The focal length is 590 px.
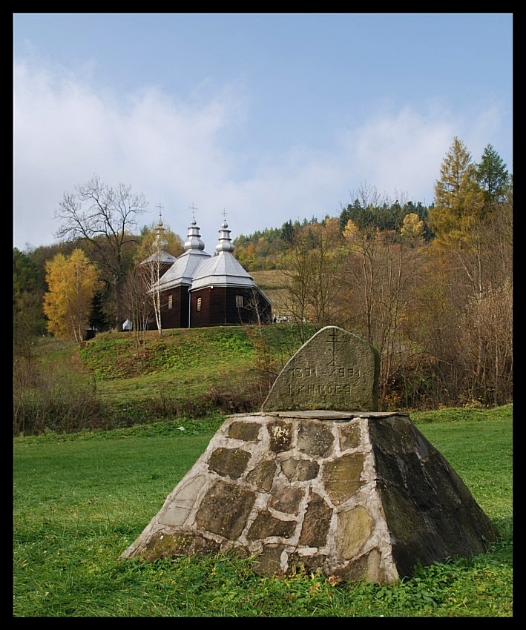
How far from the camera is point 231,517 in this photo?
4883 mm

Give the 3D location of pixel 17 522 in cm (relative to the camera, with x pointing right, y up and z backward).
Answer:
(-293, -248, -702)

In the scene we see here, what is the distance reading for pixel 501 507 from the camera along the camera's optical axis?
7.34m

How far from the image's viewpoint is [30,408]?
63.0 ft

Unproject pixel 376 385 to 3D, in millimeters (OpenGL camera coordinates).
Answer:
(1080, -667, -5590)

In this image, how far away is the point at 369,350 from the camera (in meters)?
5.63

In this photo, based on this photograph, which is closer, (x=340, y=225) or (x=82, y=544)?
(x=82, y=544)

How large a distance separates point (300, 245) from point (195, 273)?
22661 mm

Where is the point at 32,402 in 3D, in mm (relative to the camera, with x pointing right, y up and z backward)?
(-7567, -2859, -19266)

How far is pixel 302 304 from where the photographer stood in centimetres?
2136

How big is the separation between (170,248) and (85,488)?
5825 centimetres

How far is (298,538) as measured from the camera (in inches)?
181

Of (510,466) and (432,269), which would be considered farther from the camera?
(432,269)

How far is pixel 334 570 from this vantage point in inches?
172

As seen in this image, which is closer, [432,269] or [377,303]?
[377,303]

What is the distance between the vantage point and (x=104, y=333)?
41906 mm

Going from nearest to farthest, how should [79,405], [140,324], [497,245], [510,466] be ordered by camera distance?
[510,466], [79,405], [497,245], [140,324]

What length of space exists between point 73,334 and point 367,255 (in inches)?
1377

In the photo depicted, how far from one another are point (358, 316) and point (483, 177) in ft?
83.4

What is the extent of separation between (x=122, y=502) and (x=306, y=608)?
17.1 ft

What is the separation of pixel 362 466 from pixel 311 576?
94 cm

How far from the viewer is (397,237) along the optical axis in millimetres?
22328

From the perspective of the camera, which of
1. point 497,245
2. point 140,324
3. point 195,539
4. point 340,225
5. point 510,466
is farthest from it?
point 140,324
